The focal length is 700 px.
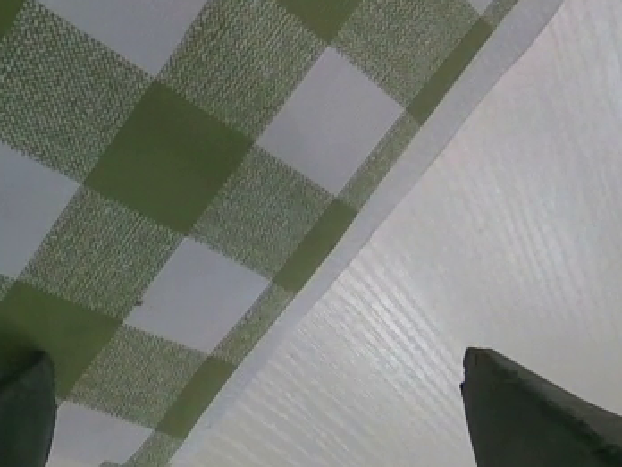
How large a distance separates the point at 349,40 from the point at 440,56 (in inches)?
0.90

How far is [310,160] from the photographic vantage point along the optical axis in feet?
0.49

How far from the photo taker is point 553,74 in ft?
0.55

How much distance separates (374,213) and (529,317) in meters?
0.08

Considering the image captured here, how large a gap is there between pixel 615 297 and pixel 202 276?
0.14 metres

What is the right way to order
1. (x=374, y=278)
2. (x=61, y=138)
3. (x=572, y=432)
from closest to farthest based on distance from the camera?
(x=572, y=432)
(x=61, y=138)
(x=374, y=278)

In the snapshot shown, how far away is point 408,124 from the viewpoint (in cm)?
15.6

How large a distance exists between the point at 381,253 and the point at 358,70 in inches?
1.90

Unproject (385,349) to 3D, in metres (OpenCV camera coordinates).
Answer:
(0.020, 0.032, 0.193)

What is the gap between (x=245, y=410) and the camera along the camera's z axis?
18.1 cm

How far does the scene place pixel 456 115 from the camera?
161mm

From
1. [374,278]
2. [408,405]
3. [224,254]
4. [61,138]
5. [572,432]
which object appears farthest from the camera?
[408,405]

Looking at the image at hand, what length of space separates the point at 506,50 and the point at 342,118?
0.135 feet

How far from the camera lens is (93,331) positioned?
147 millimetres

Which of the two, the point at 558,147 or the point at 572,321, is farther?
the point at 572,321

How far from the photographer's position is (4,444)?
0.375ft

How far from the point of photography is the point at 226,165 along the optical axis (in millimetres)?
141

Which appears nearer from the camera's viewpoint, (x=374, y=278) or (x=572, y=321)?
(x=374, y=278)

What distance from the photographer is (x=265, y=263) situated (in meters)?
0.16

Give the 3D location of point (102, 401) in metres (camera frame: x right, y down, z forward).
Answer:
(-0.049, 0.039, 0.158)

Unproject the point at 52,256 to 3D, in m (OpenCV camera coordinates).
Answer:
(-0.051, 0.005, 0.134)

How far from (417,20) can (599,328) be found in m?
0.14

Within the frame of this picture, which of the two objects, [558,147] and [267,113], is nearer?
[267,113]
